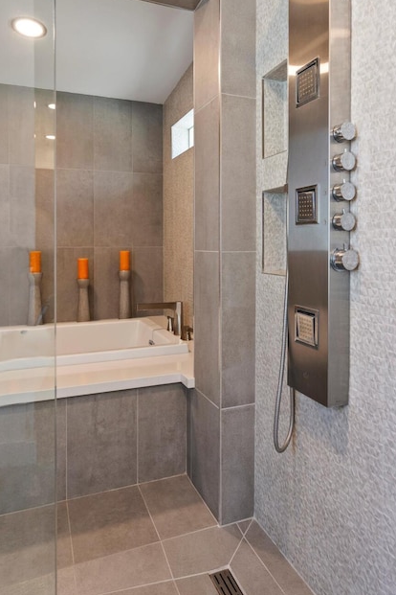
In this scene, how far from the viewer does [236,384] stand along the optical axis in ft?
5.82

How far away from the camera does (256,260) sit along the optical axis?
1740mm

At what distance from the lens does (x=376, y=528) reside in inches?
45.6

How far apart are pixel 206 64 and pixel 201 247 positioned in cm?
78

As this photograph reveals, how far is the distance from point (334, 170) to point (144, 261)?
252cm

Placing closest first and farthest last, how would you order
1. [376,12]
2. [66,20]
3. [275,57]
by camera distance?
[376,12] < [275,57] < [66,20]

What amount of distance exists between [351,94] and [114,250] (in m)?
2.58

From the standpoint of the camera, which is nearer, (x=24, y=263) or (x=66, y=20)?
(x=24, y=263)

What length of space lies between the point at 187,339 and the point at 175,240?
0.83 metres

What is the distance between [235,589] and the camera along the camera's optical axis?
1.50 m

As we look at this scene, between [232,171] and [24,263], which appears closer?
[24,263]

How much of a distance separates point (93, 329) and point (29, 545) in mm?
2374

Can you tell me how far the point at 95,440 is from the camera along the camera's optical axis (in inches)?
78.8

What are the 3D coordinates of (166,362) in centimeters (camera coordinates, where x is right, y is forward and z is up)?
(-16, 232, -33)

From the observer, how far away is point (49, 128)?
86 centimetres

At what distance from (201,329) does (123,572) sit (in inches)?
35.1

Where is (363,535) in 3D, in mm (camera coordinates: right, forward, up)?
(439, 1205, -617)

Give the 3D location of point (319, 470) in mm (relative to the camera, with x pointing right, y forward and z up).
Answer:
(378, 1389, -525)

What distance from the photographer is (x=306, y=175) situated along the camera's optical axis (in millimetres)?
1218

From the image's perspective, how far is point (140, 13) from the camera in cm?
212

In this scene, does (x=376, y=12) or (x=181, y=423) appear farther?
(x=181, y=423)

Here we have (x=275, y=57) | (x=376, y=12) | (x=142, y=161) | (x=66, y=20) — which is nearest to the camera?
(x=376, y=12)

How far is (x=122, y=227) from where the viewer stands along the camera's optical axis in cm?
343
